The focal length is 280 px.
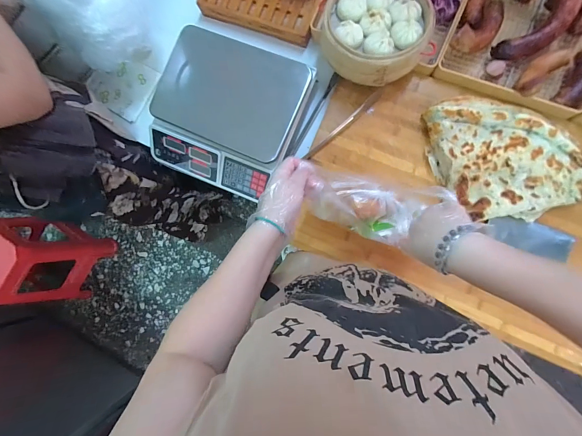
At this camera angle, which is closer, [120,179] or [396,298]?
[396,298]

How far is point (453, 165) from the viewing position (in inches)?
22.67

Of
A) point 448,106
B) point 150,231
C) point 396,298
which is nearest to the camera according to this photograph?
point 396,298

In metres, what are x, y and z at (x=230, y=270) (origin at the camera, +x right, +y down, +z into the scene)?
(-0.076, 0.066, 0.346)

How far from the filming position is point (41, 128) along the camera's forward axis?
50.8cm

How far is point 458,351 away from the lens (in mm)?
223

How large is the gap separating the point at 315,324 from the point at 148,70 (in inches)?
31.87

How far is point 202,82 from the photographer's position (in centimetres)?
65.0

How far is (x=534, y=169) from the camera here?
559mm

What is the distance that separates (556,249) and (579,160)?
0.18m

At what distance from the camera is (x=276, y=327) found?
240mm

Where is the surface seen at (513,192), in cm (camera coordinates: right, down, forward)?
(44.7, -5.2, 55.5)

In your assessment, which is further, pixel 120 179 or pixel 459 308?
pixel 120 179

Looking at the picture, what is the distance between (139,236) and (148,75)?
102.8 centimetres

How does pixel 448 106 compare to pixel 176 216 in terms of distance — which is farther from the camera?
pixel 176 216

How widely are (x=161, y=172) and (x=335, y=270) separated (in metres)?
0.64

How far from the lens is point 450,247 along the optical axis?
343 millimetres

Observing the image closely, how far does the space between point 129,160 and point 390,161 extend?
0.64 m

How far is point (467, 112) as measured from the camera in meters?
0.57

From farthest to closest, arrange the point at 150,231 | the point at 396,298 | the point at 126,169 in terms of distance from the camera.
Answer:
the point at 150,231 > the point at 126,169 > the point at 396,298

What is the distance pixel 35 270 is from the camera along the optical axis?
4.069 ft

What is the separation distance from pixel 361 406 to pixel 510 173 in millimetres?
593

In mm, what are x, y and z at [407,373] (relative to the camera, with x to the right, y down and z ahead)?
(86, 115, 204)
